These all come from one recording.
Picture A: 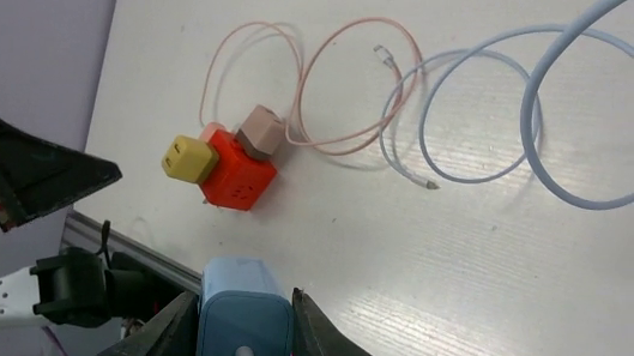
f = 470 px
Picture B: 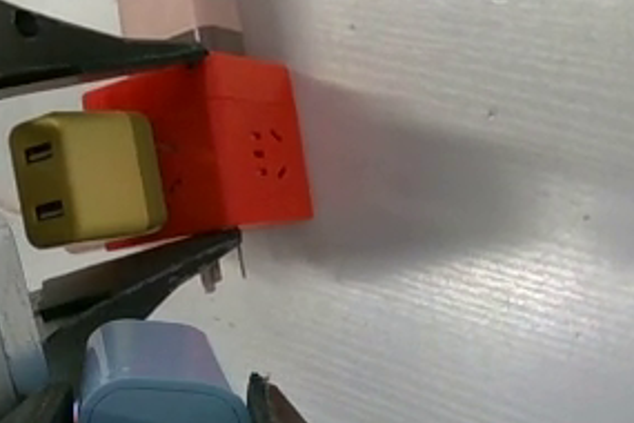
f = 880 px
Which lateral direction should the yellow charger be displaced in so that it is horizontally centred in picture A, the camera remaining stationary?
right
